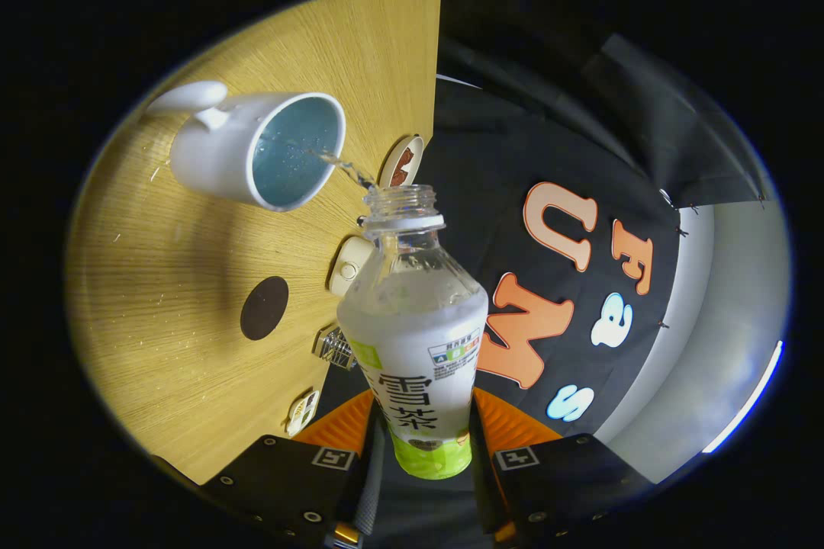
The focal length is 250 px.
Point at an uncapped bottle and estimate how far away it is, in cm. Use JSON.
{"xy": [416, 335], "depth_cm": 7.7}
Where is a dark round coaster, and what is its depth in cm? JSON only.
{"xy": [265, 307], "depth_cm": 31.5}
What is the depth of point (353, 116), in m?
0.294
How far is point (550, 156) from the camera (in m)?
0.752
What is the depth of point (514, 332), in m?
0.722
